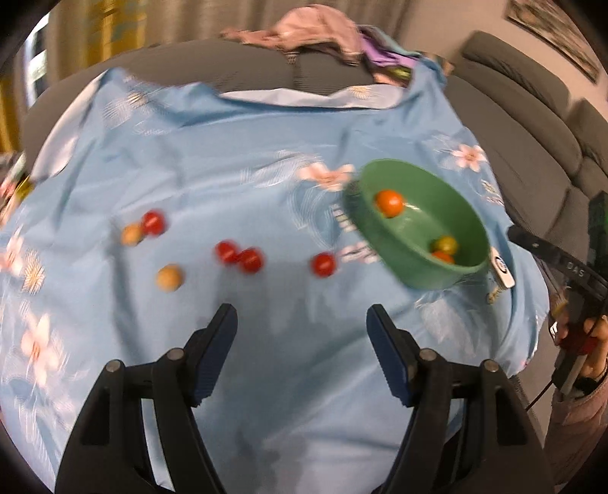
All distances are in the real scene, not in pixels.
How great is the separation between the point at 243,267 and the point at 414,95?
713mm

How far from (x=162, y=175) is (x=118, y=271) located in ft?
0.501

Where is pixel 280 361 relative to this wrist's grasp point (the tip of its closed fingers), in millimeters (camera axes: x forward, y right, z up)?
(65, -23, -69)

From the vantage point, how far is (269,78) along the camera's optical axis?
1.543 feet

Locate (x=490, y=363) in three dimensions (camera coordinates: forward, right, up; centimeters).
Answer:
(6.0, 7.1, -4.4)

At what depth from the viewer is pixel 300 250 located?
0.281 m

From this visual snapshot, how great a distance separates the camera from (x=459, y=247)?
1.032 feet

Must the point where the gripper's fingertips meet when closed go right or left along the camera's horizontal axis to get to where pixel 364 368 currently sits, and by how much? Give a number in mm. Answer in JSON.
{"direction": "right", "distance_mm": 52}

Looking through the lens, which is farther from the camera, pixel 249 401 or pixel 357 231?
pixel 357 231

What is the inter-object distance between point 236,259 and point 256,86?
46.8cm

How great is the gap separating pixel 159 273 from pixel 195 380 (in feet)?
0.602

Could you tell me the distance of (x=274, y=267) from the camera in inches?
10.20

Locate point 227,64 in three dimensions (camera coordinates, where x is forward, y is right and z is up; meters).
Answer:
(0.402, -0.184, 0.435)

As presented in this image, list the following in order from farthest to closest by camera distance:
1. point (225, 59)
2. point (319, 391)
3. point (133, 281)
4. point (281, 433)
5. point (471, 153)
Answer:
point (471, 153)
point (225, 59)
point (133, 281)
point (319, 391)
point (281, 433)

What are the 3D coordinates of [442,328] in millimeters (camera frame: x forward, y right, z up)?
(242, 172, -100)

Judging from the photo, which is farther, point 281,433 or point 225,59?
point 225,59

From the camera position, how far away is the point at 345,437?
0.151 m

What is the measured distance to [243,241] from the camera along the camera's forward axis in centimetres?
27.2

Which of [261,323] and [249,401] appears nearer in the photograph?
[249,401]

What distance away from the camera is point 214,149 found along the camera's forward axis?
37.2 cm

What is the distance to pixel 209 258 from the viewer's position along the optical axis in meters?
0.248

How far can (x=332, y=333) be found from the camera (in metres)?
0.220

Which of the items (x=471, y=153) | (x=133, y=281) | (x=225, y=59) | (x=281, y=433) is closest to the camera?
(x=281, y=433)

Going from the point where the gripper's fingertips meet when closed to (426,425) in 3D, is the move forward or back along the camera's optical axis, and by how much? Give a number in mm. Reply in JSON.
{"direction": "back", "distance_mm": 89}

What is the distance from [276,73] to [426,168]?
1.515 ft

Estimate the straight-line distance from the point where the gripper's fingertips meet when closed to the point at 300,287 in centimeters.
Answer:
11.9

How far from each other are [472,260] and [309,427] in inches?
11.41
